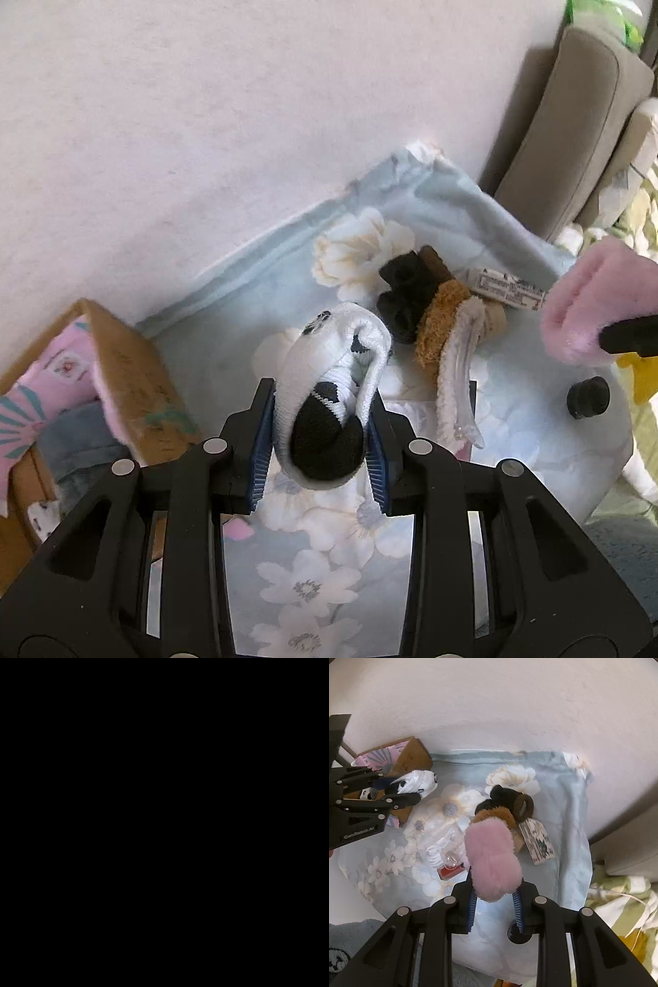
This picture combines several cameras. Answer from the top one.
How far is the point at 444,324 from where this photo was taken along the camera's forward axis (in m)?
0.212

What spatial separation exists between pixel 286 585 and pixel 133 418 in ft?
0.574

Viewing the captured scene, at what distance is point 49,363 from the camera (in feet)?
0.509

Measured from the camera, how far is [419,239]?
0.930 ft

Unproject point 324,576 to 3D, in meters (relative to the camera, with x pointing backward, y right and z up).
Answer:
(-0.186, -0.001, -0.193)

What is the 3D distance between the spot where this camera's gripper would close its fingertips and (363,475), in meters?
0.121

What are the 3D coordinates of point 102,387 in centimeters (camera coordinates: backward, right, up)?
(-14.2, -13.0, -3.4)

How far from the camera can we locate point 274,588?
0.598 ft

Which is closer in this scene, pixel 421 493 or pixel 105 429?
pixel 421 493

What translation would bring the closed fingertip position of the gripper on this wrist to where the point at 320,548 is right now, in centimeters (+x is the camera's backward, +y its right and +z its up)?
(-6.6, 0.1, -13.5)

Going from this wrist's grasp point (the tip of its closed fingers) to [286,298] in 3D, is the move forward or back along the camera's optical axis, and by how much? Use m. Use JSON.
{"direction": "forward", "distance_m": 0.134}

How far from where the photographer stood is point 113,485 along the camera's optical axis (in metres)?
0.058

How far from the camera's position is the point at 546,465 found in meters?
0.206

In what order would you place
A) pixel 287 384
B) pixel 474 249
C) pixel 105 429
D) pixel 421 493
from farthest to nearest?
pixel 474 249
pixel 105 429
pixel 287 384
pixel 421 493

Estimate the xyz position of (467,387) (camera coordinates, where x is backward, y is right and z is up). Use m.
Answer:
(-0.207, 0.100, -0.042)

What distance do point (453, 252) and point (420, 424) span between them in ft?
0.542

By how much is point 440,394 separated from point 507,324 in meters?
0.110

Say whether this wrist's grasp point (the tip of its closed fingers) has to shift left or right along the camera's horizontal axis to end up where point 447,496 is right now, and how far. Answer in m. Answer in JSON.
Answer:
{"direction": "right", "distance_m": 0.034}

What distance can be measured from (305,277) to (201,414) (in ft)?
0.488

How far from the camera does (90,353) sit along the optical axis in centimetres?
17.6

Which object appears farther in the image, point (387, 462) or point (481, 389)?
point (481, 389)

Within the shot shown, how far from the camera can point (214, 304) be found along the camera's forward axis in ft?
0.841

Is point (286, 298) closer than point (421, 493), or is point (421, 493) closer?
point (421, 493)

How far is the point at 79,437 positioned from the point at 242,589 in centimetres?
18.3

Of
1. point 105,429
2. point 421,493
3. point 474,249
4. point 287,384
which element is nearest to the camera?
point 421,493

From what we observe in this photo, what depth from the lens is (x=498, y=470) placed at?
0.069 m

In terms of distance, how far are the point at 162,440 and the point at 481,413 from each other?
24.0 centimetres
